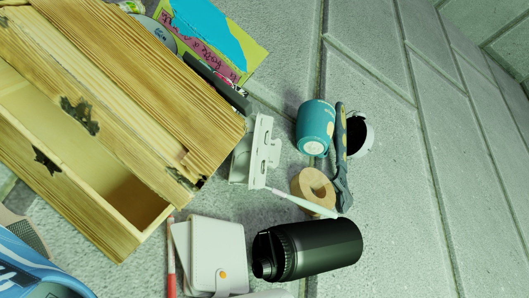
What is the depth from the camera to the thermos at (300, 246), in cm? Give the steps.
Opposite edges: (252, 259), (363, 241)
Real span parallel to the image plane ≈ 18.0 cm
Span in the image = √((363 - 252)² + (259 - 241)²) = 112 px
Focal length ≈ 380 px
Depth = focal length × real span / span in the image = 380 × 18.0 / 112 = 61.1 cm
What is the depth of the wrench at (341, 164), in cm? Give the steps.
Opposite edges: (335, 104), (345, 213)
Real span parallel to the image plane ≈ 24.1 cm
Span in the image = √((345 - 335)² + (213 - 104)²) = 109 px
Depth = focal length × real span / span in the image = 380 × 24.1 / 109 = 84.0 cm
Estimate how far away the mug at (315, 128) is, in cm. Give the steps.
Opposite edges: (318, 99), (311, 156)
Real span parallel to the image plane ≈ 12.4 cm
Span in the image = √((318 - 311)² + (156 - 99)²) = 57 px
Depth = focal length × real span / span in the image = 380 × 12.4 / 57 = 82.7 cm
